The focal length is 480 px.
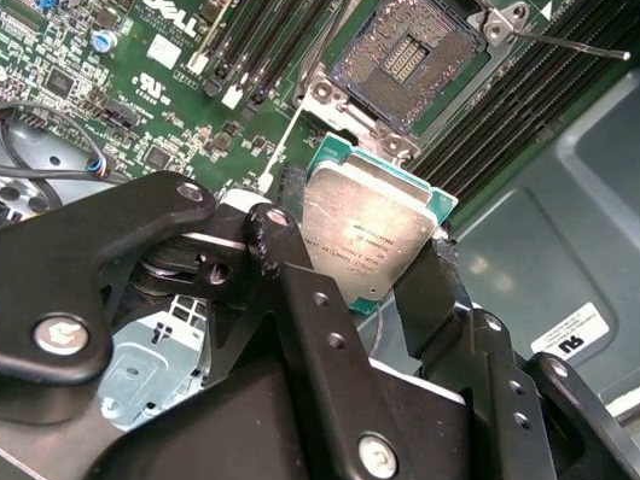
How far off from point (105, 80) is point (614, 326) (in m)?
0.253

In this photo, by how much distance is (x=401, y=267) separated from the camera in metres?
0.155

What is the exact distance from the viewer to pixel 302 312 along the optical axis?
0.083 m

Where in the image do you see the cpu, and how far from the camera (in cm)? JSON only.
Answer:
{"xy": [367, 227], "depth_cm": 14.8}

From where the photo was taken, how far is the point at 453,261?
5.67 inches

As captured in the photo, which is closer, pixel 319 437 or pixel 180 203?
pixel 319 437

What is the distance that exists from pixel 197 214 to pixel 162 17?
16.4cm

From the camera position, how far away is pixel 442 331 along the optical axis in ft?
0.401

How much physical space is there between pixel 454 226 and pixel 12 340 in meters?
0.255

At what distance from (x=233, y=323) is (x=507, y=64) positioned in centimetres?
19.4

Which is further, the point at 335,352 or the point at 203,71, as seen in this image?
the point at 203,71

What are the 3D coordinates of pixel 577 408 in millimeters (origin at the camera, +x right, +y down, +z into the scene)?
(56, 37, 102)

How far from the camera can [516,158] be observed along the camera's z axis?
0.846 ft

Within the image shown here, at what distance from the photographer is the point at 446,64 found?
23.2 cm

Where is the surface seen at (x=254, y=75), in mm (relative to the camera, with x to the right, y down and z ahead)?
(-32, -80, 235)

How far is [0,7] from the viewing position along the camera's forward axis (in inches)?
8.87

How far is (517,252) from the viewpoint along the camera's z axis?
235 mm

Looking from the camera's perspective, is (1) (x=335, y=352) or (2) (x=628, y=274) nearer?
(1) (x=335, y=352)
